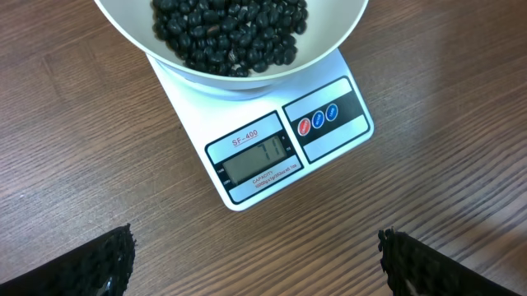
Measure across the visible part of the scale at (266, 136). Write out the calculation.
True size ≈ 15.0 cm
Edges: (189, 136), (342, 56)
Size in pixels = √((342 - 189)² + (136 - 56)²) = 173 px
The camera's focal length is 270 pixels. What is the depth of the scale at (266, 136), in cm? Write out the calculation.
Depth = focal length × true size / size in pixels = 270 × 15.0 / 173 = 23.4 cm
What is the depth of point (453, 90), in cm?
28.1
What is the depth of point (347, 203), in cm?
25.3
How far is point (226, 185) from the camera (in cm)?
21.9
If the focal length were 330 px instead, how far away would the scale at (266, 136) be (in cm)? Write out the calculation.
Depth = focal length × true size / size in pixels = 330 × 15.0 / 173 = 28.6 cm
